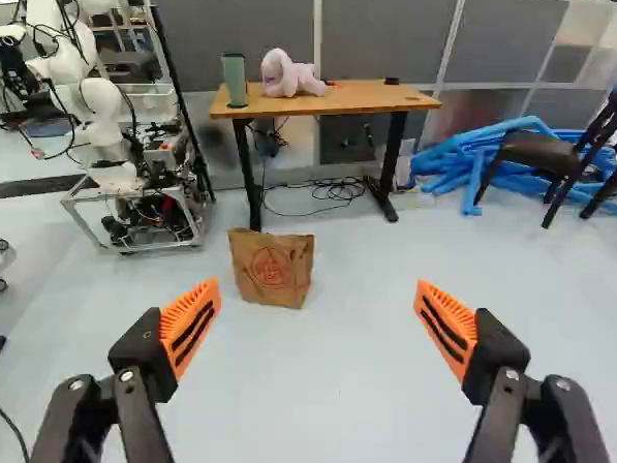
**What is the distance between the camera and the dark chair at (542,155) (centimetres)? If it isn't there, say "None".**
136cm.

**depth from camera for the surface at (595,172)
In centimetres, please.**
178cm.

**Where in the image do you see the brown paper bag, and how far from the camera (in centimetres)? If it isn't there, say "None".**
(271,268), 108cm

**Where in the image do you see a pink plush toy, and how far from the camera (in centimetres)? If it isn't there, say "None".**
(290,75), 115cm

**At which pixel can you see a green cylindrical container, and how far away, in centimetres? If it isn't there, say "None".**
(234,78), 106cm

